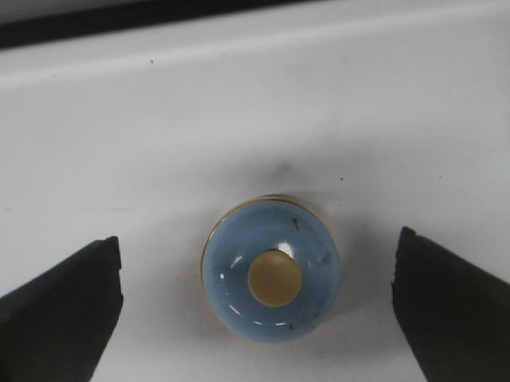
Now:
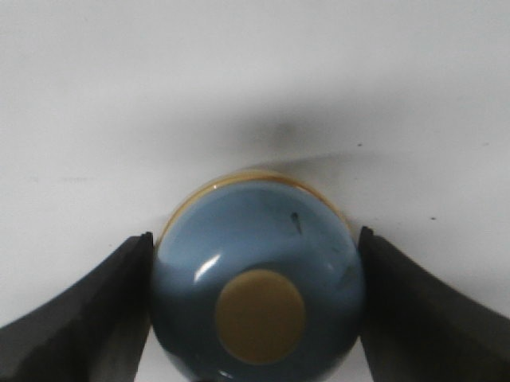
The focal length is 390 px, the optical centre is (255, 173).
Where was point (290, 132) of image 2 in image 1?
[286, 170]
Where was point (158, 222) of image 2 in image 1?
[185, 241]
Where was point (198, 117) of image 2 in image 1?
[215, 160]
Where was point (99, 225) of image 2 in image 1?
[139, 244]
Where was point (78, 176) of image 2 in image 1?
[124, 206]
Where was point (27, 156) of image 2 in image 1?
[86, 192]
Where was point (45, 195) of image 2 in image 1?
[98, 222]
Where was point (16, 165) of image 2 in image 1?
[77, 199]
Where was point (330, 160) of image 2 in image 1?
[317, 191]
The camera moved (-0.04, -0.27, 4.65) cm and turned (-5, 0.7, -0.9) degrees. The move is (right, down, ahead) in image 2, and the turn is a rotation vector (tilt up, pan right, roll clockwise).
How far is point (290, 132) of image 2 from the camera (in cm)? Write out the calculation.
Same point in image 1: (286, 170)
Lens distortion: small
Without the rotation = (286, 170) rotated by (5, -0.7, 0.9) degrees = (282, 136)
Shift in x = 282 − 290 = -8 px, too small to triangulate
Estimated depth ≈ 15.5 cm
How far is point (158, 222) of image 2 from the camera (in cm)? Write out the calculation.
Same point in image 1: (185, 241)
Lens distortion: small
Without the rotation = (185, 241) rotated by (5, -0.7, 0.9) degrees = (180, 205)
Shift in x = 180 − 158 = 22 px
Pixels from centre = 180 − 255 = -75 px
Depth = (focal length × move right − pixels from centre × move ahead) / shift = (390 × (-0.04) − (-75) × 4.65) / 22 = (-15.6 − (-348.75)) / 22 = 333.15 / 22 = 15.1 cm
